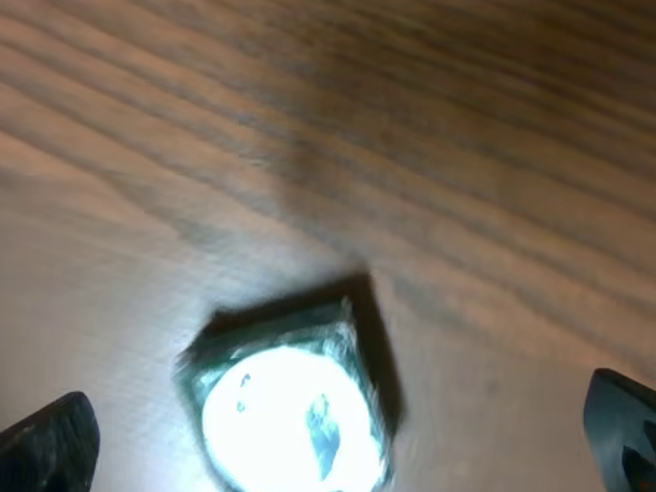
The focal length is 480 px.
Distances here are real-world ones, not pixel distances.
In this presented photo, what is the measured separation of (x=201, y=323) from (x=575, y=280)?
0.445ft

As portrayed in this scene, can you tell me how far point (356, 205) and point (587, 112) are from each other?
82 mm

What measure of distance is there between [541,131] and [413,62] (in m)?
0.048

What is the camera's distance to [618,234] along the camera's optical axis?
16.3cm

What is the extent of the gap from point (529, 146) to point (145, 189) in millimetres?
133

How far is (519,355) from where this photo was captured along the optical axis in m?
0.173

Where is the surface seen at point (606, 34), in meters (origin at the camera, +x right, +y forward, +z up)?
(0.089, 0.152, 0.068)

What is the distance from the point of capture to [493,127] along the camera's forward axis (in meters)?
0.159

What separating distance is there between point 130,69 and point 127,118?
0.016 meters

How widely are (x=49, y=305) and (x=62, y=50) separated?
92 millimetres

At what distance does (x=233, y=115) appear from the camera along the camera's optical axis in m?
0.163

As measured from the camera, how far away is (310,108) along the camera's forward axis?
0.161 metres

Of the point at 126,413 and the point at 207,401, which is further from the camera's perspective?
the point at 126,413

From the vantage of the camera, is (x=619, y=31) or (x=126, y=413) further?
(x=126, y=413)

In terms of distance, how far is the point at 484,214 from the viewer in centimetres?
16.4

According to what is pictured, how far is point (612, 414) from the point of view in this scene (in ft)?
0.283

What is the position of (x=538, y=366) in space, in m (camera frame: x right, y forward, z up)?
(0.077, 0.174, -0.044)

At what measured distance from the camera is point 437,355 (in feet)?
0.574

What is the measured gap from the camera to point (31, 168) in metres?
0.171

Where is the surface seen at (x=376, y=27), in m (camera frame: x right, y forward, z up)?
(0.016, 0.155, 0.071)
